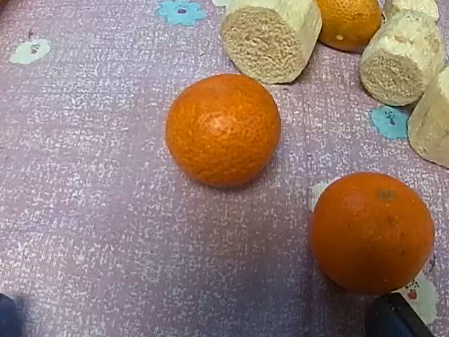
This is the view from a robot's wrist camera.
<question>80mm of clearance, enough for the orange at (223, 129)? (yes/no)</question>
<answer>Yes</answer>
